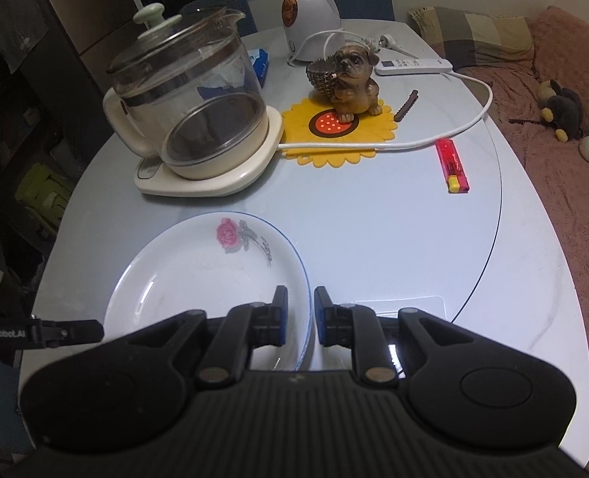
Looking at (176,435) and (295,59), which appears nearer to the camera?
(176,435)

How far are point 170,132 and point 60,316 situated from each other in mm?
329

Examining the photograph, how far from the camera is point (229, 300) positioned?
0.260m

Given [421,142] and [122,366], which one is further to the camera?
[421,142]

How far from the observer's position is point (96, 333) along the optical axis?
20.5 centimetres

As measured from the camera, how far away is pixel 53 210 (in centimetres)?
117.4

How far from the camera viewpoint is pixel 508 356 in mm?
53

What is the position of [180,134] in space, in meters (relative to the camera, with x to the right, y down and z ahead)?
(-0.125, -0.112, 0.278)

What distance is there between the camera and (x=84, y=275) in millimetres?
348

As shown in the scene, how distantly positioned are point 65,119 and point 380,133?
1.719m

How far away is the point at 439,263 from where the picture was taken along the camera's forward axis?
0.243 m

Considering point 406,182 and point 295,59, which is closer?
point 406,182

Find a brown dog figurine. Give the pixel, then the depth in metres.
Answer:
[352,84], 0.320 metres

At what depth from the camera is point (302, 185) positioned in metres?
0.332

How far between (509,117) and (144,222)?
3.988 feet

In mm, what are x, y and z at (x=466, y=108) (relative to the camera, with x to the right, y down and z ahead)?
(263, -197, 345)

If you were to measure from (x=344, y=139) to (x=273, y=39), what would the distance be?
563 millimetres

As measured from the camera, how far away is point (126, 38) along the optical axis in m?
1.031
